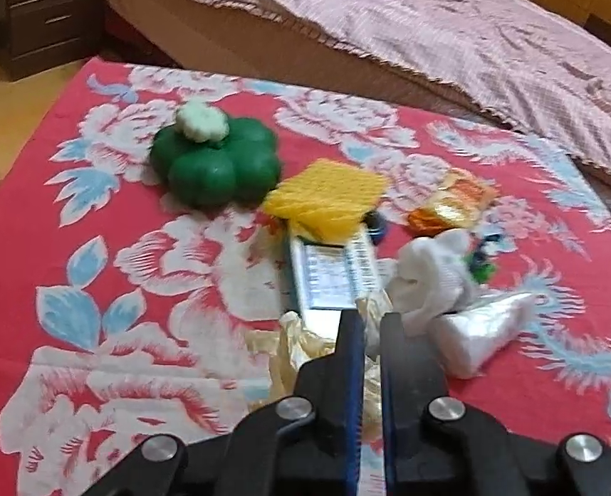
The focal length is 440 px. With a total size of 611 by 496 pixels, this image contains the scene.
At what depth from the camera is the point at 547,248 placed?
331 mm

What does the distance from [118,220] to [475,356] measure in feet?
0.737

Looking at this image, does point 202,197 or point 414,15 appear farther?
point 414,15

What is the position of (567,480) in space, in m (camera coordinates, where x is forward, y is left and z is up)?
(0.058, -0.042, -0.042)

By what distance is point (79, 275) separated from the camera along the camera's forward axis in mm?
225

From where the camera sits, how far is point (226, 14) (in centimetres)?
97.2

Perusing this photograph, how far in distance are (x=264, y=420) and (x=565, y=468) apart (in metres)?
0.056

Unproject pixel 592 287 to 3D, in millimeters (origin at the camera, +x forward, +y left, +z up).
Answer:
(308, -235, -37)

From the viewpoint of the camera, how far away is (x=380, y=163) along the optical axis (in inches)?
14.18

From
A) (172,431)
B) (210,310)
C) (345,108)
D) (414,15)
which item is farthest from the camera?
(414,15)

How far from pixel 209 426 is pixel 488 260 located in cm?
17.7

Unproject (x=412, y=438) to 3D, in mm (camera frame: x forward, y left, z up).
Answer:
(77, -19, -37)

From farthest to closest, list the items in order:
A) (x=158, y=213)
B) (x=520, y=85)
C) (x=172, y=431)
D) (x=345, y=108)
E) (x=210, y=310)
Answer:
(x=520, y=85), (x=345, y=108), (x=158, y=213), (x=210, y=310), (x=172, y=431)

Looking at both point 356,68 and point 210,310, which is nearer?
point 210,310

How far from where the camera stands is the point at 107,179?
0.279 meters

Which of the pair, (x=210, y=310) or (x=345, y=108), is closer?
(x=210, y=310)

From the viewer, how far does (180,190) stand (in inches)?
10.66

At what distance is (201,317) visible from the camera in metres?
0.228

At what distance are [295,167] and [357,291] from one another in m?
0.133

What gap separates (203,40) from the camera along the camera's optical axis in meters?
1.059

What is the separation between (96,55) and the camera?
4.679 feet

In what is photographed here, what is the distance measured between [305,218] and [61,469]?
18.9 cm

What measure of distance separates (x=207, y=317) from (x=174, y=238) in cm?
5.9
